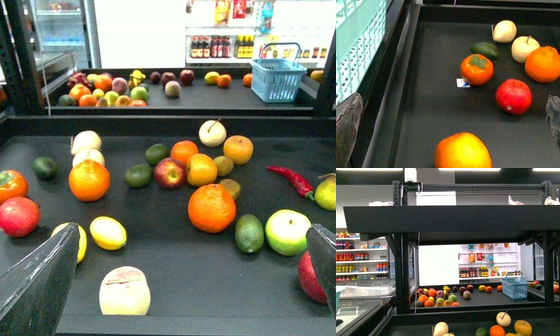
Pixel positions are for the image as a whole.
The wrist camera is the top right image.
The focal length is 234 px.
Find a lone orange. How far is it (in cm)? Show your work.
Location: (463, 157)
Endpoints: (434, 156), (490, 158)
Span in the image = sqrt((490 - 434)^2 + (158 - 156)^2) = 56 px
Actual span: about 9.5 cm
Distance from the camera = focal length * actual span / span in the image = 234 * 9.5 / 56 = 39.7 cm
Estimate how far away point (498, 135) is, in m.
0.50
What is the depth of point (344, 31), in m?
0.28
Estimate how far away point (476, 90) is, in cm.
63.2
